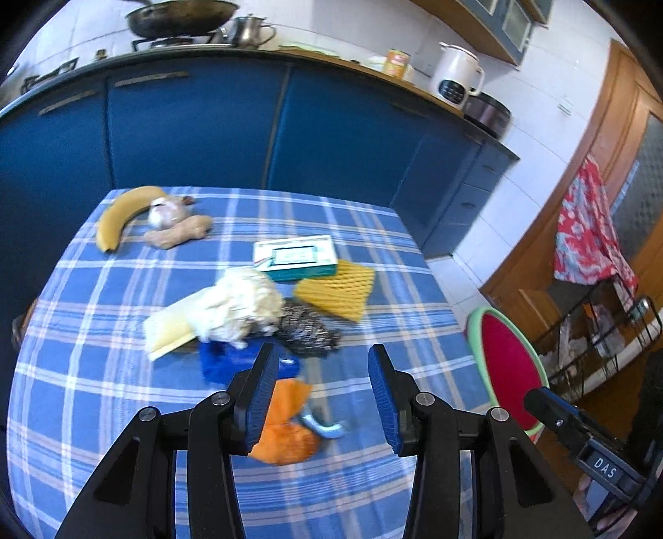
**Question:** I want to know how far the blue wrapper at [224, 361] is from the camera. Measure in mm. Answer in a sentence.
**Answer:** The estimated depth of the blue wrapper at [224, 361] from the camera is 169 mm.

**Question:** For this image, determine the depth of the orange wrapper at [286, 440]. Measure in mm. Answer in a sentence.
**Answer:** In this image, the depth of the orange wrapper at [286, 440] is roughly 154 mm.

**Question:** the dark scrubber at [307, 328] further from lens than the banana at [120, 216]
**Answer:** no

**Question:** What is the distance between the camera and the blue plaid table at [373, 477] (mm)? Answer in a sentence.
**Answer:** In this image, the depth of the blue plaid table at [373, 477] is roughly 166 mm.

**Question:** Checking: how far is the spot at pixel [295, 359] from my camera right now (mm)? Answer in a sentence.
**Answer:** The depth of the spot at pixel [295, 359] is 181 mm.

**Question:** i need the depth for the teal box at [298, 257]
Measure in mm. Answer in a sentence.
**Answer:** The teal box at [298, 257] sits 276 mm from the camera.

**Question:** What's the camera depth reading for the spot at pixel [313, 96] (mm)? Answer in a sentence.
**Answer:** The depth of the spot at pixel [313, 96] is 466 mm.

